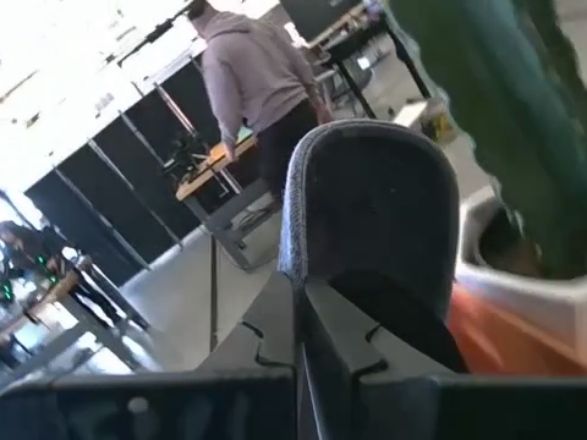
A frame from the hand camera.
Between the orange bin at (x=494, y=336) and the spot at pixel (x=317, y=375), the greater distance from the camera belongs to the orange bin at (x=494, y=336).
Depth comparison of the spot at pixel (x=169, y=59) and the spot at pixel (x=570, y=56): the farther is the spot at pixel (x=169, y=59).
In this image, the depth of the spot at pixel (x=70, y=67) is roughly 130.2 inches.
